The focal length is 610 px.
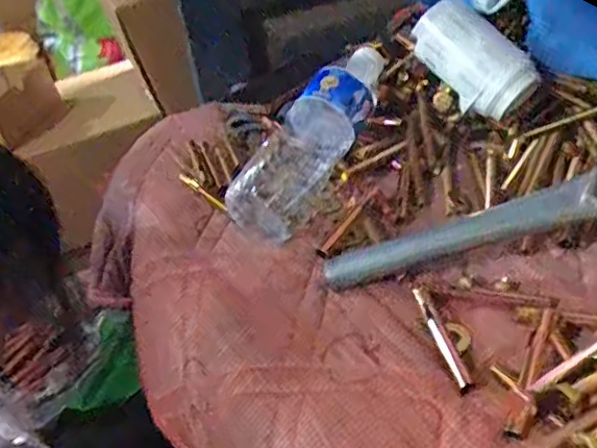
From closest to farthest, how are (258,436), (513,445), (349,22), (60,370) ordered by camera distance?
(513,445), (258,436), (60,370), (349,22)

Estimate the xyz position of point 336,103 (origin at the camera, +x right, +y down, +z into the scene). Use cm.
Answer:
(3.2, -10.3, 51.9)

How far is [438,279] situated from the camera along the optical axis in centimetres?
42.7

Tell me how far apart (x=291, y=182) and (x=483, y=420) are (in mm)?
247

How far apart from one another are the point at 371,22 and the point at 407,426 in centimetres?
69.0

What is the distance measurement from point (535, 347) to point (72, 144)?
2.324 feet

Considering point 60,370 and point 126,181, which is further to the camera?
point 60,370

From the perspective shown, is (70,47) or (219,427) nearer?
(219,427)

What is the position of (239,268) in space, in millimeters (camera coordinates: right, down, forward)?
(-45, 34, 469)

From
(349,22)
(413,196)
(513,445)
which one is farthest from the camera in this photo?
(349,22)

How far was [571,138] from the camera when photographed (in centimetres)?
52.3

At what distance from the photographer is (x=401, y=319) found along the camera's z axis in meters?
0.404

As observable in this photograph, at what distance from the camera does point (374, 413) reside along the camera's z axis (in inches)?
13.79

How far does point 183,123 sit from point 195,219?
153 mm

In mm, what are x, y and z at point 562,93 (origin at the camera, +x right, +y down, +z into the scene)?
(238, -118, 536)

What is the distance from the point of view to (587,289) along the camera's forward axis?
16.65 inches

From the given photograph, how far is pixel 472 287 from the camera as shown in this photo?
423 mm

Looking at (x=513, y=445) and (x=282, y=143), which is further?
(x=282, y=143)

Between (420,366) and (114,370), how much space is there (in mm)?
489

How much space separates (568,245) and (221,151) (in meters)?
0.331

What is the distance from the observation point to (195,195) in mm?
550

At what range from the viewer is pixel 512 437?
0.327 m

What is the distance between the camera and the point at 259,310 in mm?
430
